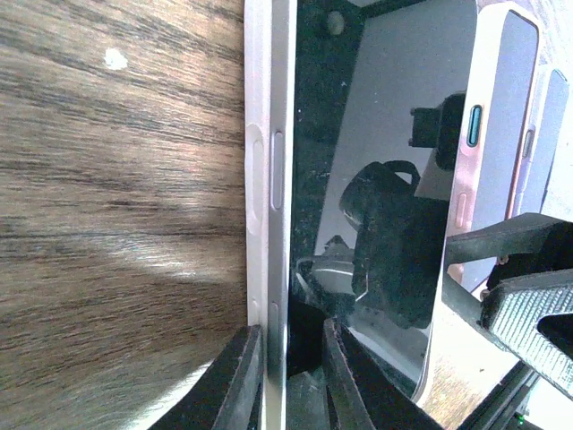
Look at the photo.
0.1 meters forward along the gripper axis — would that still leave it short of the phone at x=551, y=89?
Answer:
yes
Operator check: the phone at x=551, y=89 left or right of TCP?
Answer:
right
